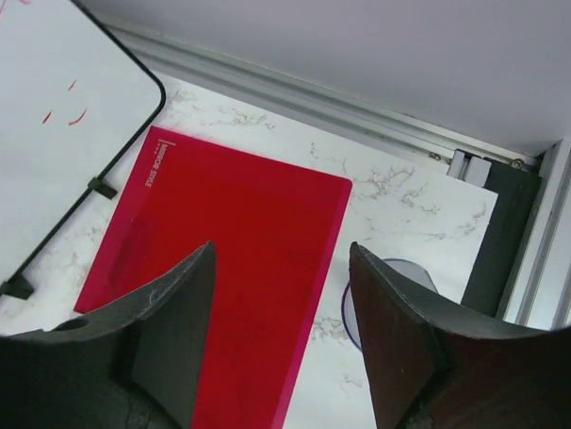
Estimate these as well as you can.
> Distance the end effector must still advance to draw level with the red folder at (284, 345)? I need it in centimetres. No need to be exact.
5 cm
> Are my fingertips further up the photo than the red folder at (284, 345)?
yes
